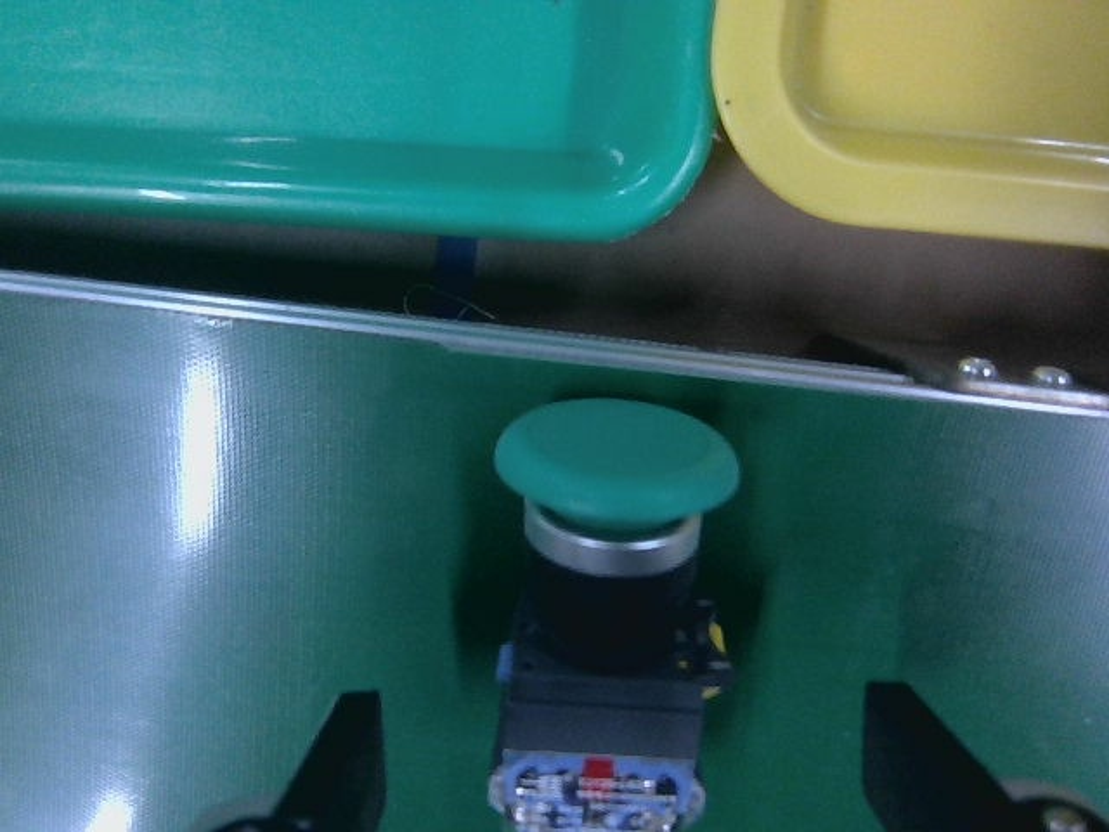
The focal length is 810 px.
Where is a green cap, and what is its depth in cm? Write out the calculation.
Pixel: (614, 463)
Edges: (496, 464), (737, 464)
Apparent size = 737 - 496 = 241 px
True size ≈ 4.0 cm
Distance = focal length * true size / apparent size = 810 * 4.0 / 241 = 13.4 cm
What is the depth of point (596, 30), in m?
0.20
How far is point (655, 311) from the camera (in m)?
0.21
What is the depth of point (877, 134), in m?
0.20
